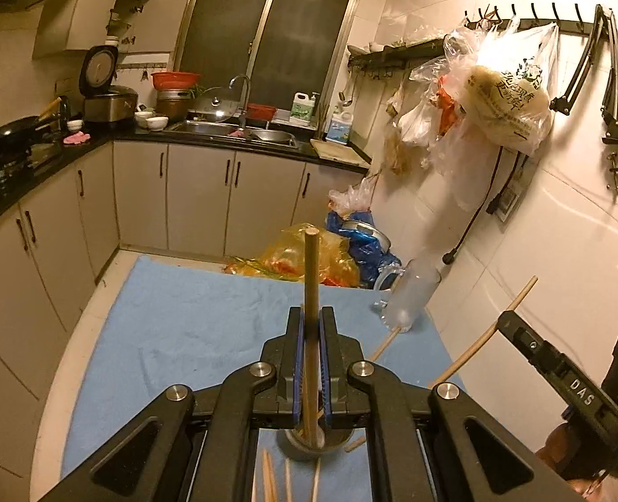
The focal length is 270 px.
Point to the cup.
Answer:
(305, 448)

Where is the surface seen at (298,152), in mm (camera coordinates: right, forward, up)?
(-54, 1325, 498)

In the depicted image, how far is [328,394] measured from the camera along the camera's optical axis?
0.233 feet

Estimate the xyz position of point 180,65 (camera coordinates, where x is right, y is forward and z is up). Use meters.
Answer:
(-0.893, 1.408, 1.270)

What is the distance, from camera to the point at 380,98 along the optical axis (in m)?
1.270

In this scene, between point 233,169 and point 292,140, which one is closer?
point 233,169

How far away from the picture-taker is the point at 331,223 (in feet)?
3.585

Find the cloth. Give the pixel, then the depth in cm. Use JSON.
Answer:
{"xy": [190, 326], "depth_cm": 43.9}

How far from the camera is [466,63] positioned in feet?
1.301

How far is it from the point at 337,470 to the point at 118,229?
1.718 m

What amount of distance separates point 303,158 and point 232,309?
40.08 inches

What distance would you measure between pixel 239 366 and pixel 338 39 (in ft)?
6.447

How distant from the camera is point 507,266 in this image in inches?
20.87

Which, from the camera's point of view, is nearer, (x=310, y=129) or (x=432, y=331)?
(x=432, y=331)

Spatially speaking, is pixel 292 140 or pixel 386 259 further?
pixel 292 140

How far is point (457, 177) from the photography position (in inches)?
23.99

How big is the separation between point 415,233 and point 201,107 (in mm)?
1569

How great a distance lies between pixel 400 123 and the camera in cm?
86.3

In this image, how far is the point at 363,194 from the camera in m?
1.220
